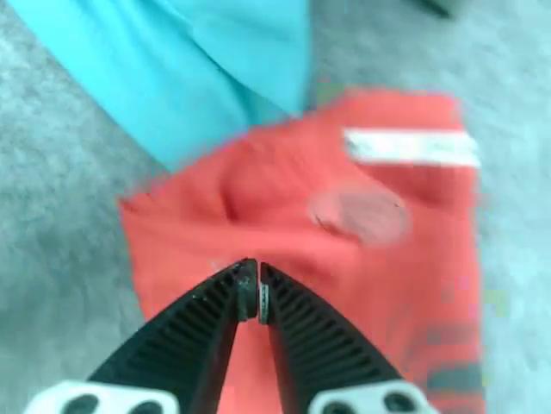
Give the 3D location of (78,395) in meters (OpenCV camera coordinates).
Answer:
(-0.035, 0.035, 0.070)

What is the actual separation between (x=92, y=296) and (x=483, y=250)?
0.184 meters

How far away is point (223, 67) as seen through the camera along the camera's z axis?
157 millimetres

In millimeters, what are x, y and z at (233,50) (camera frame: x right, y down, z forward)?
(-15, -61, 157)

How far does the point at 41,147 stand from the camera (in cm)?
15.1

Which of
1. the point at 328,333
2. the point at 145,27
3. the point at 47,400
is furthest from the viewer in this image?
the point at 145,27

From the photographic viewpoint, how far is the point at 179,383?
0.080 metres

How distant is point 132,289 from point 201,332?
8.1 cm

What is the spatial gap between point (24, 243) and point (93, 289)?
1.27 inches

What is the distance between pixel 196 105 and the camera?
158 millimetres

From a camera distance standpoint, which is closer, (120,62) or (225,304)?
(225,304)

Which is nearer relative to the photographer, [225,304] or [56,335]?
[225,304]

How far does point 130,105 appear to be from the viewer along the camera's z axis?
0.154 metres

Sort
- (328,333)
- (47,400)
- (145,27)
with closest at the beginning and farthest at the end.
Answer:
(47,400) → (328,333) → (145,27)

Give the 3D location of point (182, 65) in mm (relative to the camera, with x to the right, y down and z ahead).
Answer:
(-35, -54, 154)

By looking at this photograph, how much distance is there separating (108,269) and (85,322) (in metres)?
0.025

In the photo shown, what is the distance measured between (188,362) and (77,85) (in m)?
0.116

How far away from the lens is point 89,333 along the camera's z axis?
169mm

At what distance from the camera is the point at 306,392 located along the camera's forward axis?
0.079 meters

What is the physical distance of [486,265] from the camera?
198 millimetres

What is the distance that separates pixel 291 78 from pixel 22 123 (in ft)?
0.347

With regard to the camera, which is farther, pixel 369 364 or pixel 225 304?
pixel 225 304

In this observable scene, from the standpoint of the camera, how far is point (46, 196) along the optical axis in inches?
6.10
